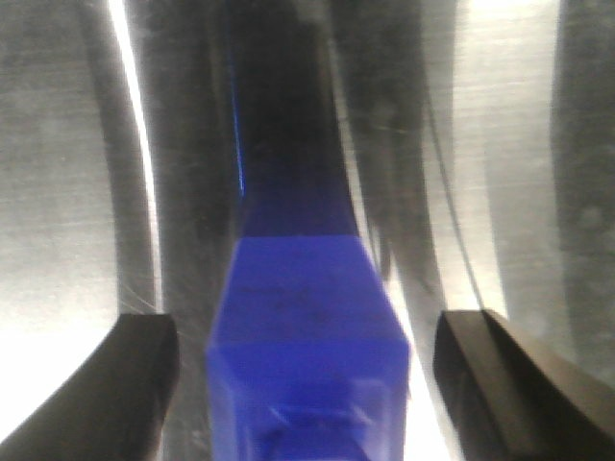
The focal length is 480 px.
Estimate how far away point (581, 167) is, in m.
0.170
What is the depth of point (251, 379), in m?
0.101
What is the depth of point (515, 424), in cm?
7.5
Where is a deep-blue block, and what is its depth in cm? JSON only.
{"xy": [308, 351], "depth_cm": 10.3}
